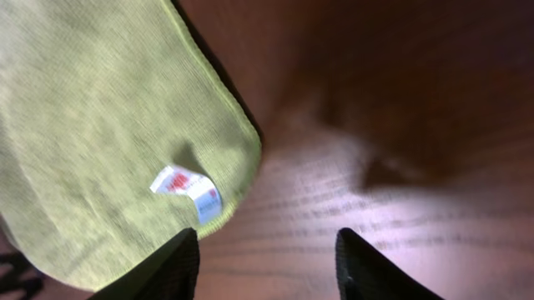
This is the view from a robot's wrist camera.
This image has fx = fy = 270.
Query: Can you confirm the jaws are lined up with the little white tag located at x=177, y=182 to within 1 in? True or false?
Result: False.
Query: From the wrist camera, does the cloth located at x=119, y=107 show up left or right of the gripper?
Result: The answer is left.
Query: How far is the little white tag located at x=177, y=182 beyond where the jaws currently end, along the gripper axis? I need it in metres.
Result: 0.054 m along the approach axis.
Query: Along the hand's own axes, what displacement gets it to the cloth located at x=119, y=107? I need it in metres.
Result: Move the gripper 0.079 m left, 0.031 m up and 0.069 m forward.
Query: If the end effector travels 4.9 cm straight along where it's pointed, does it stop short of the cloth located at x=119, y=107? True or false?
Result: True.
